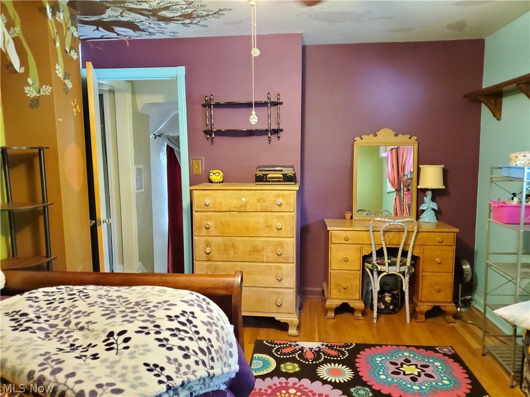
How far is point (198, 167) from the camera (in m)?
3.471
